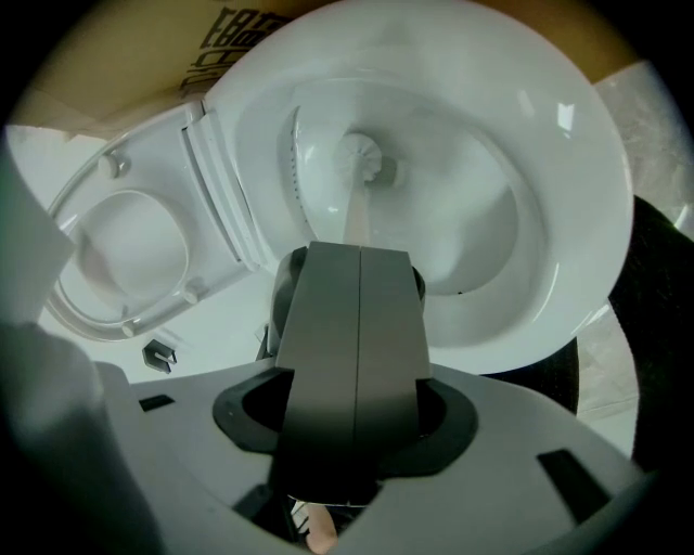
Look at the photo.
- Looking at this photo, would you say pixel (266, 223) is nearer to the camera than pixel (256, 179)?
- no
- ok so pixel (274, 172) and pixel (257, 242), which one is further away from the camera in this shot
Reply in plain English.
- Pixel (257, 242) is more distant.
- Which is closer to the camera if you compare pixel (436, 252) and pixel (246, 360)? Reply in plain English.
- Pixel (436, 252) is closer to the camera.
